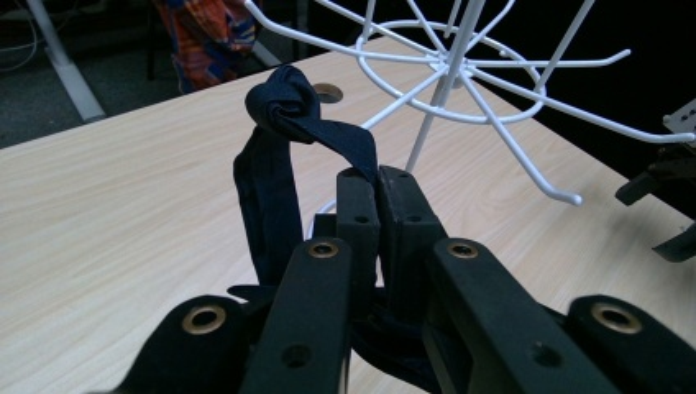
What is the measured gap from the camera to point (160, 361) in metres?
0.052

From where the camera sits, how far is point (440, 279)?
0.073 meters

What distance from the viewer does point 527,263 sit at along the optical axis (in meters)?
0.369

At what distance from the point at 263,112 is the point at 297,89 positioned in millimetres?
16

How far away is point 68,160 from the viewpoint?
1.164 feet

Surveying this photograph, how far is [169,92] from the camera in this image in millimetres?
1414

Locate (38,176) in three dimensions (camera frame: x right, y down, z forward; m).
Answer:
(-0.295, -0.020, 0.336)

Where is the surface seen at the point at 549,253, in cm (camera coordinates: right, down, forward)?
(21.7, 6.1, 38.3)

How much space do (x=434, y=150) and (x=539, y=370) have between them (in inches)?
16.80

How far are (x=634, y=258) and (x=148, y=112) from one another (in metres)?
0.586

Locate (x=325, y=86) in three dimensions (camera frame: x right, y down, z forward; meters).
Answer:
(-0.032, -0.161, 0.515)

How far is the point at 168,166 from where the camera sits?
1.216ft

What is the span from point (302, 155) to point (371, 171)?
308 millimetres

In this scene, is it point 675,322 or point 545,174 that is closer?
point 675,322

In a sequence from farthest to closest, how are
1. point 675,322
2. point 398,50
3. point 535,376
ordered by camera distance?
point 398,50, point 675,322, point 535,376

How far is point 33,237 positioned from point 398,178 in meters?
0.340

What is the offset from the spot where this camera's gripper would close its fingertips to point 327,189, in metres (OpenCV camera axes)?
(-0.032, -0.010, 0.275)

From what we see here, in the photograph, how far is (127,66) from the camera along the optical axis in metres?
1.474

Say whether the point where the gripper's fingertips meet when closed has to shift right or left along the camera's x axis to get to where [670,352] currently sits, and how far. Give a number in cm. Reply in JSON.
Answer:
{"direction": "right", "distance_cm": 3.9}

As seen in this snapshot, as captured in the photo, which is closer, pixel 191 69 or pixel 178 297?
pixel 178 297

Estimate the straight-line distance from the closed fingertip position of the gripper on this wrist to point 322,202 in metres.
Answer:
0.264

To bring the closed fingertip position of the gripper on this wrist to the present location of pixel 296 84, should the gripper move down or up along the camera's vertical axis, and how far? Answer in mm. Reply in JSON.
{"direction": "up", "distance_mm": 40}

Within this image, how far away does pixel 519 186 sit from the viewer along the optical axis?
0.443 metres

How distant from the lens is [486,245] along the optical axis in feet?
1.230

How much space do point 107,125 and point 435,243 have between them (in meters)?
0.434

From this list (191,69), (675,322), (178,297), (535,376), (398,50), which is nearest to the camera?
(535,376)

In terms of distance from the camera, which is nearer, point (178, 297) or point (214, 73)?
point (178, 297)
